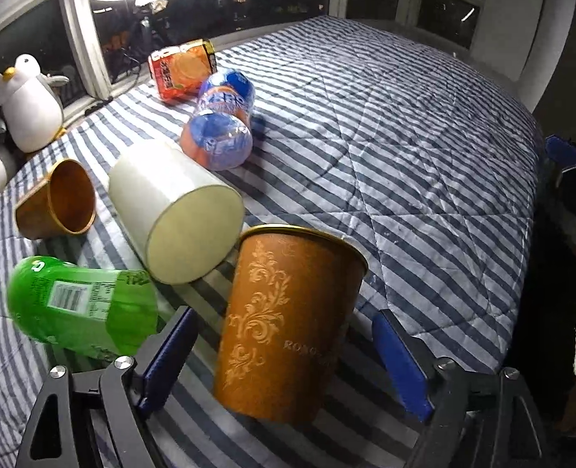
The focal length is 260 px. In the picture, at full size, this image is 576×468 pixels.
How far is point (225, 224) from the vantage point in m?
0.165

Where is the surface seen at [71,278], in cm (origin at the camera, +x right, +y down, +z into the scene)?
(-13.1, 2.6, 11.2)

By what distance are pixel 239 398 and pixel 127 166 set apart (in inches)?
6.33

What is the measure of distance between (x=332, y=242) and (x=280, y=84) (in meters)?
0.338

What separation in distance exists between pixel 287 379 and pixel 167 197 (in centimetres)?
10.7

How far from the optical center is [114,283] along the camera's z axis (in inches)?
4.44

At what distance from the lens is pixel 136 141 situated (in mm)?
278

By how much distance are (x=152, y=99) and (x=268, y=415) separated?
18.01 inches

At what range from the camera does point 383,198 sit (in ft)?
0.733

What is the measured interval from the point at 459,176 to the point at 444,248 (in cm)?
11.7

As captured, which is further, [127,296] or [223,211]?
[223,211]

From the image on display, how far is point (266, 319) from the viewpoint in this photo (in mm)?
103

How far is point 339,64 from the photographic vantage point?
1.351 feet

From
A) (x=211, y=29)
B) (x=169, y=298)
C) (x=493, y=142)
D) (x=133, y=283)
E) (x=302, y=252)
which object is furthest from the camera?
(x=211, y=29)

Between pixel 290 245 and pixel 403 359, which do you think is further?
pixel 290 245

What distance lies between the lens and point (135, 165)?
0.149m

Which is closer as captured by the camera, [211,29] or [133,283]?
[133,283]

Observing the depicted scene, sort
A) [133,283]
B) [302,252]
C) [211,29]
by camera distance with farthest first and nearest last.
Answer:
1. [211,29]
2. [133,283]
3. [302,252]

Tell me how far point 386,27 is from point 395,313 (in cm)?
150.8

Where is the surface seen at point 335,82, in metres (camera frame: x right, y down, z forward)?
(0.077, -0.246, 0.362)

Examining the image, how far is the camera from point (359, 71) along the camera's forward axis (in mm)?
397

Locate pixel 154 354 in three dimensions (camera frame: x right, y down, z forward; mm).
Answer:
(-46, 42, 74)

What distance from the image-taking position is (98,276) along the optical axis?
115 millimetres
